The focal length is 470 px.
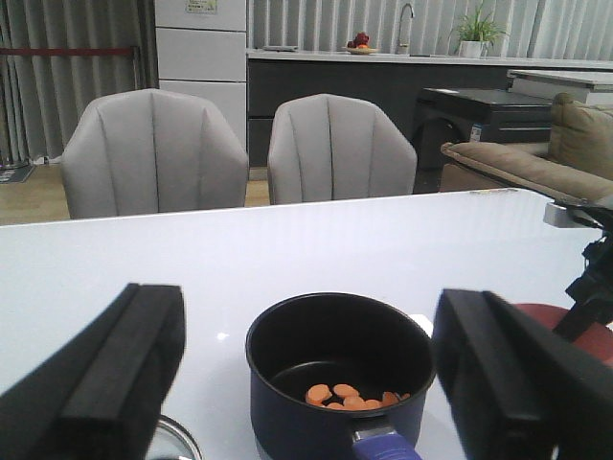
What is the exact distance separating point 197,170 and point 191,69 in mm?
1755

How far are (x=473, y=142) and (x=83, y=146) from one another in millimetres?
1421

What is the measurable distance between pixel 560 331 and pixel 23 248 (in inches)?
29.92

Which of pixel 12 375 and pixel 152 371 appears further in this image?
pixel 12 375

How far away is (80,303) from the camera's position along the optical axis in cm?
61.4

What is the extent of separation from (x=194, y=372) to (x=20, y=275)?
34.6 centimetres

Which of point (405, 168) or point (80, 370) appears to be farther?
point (405, 168)

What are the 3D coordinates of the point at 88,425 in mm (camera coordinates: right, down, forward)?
(-32, 32, 69)

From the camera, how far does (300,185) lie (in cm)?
139.5

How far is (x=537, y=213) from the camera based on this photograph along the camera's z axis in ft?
3.323

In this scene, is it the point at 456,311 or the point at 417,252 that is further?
the point at 417,252

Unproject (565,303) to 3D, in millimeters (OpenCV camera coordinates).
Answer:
(369, 135, 676)

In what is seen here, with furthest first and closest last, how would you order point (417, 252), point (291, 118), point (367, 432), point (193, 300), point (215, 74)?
point (215, 74), point (291, 118), point (417, 252), point (193, 300), point (367, 432)

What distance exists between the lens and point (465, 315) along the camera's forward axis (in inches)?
3.80

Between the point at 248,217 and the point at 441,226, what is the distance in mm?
377

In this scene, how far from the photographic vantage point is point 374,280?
71.1 centimetres

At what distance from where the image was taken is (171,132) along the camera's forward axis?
1313mm

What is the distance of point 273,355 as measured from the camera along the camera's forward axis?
18.78 inches

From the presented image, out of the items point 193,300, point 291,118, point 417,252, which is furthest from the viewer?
point 291,118

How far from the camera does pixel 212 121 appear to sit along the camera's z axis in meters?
1.315

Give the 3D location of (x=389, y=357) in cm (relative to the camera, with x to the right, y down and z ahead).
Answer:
(8.2, 15.0, 47.3)

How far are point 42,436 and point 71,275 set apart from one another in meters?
0.686

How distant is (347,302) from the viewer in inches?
19.10
